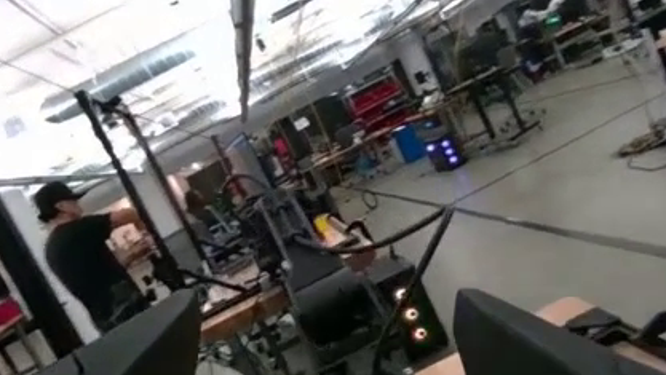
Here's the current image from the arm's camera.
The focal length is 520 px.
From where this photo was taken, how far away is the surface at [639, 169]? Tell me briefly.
It's roughly 371cm from the lens.
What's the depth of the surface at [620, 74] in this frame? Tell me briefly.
I'd say 572cm.
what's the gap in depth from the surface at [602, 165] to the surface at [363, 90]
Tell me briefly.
Just about 134cm.
